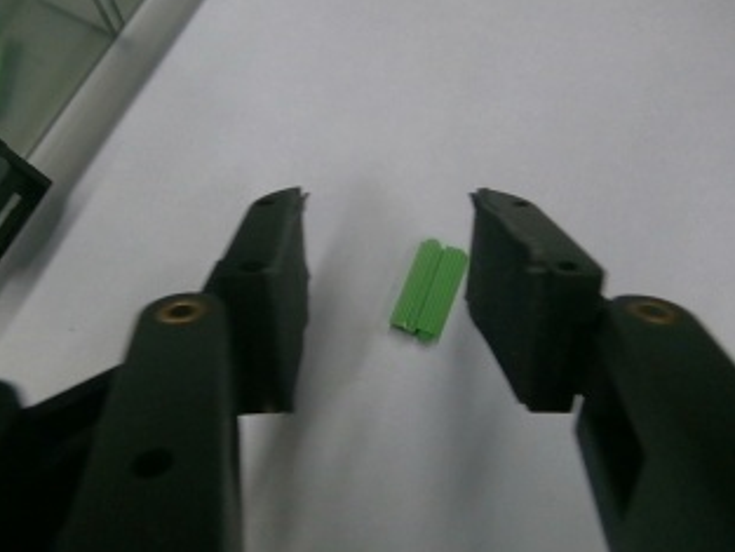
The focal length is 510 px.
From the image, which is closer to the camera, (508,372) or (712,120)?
(508,372)

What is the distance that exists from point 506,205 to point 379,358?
0.165 ft

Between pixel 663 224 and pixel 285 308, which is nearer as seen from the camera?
pixel 285 308

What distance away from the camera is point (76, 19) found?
4.74 inches

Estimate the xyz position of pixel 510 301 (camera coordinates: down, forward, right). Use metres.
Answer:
(0.005, 0.092, 0.026)

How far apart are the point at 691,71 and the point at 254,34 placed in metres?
0.137

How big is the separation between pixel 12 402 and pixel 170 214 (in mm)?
78

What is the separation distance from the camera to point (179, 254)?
12.9 cm

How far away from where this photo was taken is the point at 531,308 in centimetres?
8.3

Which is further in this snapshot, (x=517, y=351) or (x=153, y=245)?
(x=153, y=245)

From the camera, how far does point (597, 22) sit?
16.2 cm

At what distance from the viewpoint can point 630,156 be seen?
0.152m

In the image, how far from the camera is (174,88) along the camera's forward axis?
140mm

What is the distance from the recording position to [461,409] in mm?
128

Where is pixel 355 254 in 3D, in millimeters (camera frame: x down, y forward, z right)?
(-6, 135, -3)

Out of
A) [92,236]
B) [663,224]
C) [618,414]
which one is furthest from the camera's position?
[663,224]

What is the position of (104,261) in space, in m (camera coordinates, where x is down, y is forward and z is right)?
(-0.003, 0.126, -0.066)

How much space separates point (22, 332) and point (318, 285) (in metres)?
0.072

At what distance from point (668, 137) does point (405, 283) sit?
9.6 cm

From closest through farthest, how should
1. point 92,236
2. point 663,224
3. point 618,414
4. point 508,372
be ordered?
point 618,414, point 508,372, point 92,236, point 663,224

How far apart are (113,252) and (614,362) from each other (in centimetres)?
11.5

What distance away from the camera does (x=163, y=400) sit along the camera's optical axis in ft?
0.197

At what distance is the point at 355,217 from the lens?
0.137m
